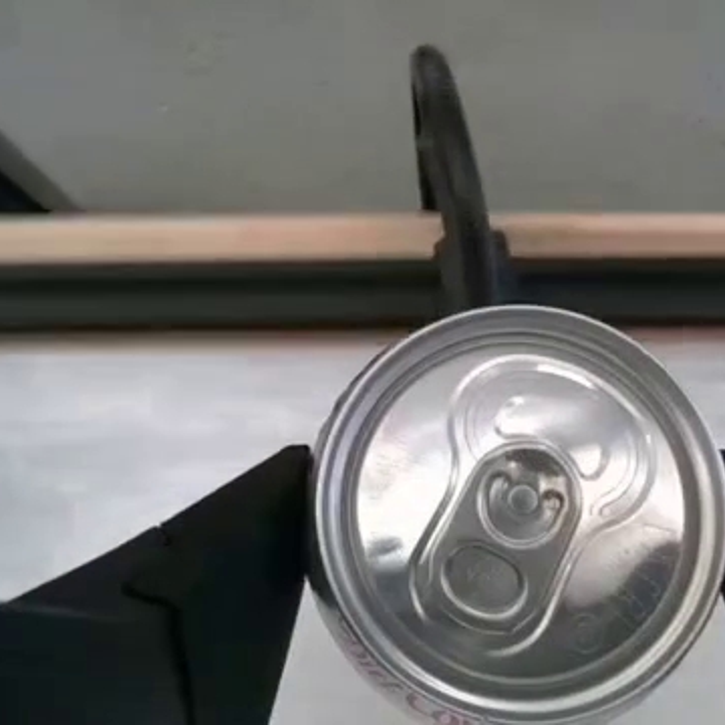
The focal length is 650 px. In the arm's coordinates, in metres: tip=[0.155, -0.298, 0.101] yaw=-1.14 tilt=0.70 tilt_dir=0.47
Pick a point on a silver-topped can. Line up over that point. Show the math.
Silver-topped can: pixel (522, 502)
Going straight down, the gripper lands at: (511, 475)
Gap right in the image ≈ 0.000 m
Gap up in the image ≈ -0.007 m
Image right, in the arm's axes = (cos(yaw), sin(yaw)) = (cos(-1.14), sin(-1.14)) = (0.418, -0.909)
Image up, in the arm's axes = (-sin(yaw), cos(yaw)) = (0.909, 0.418)
Move = gap right × image right + gap up × image up = 0.000 × (0.418, -0.909) + (-0.007) × (0.909, 0.418) = (-0.006, -0.003) m
Target = tip + move = (0.155, -0.298) + (-0.006, -0.003) = (0.149, -0.301) m
Length of the move = √((-0.006)² + (-0.003)²) = 0.007 m
Lined up already (within 0.02 m)? 0.007 < 0.02, so yes
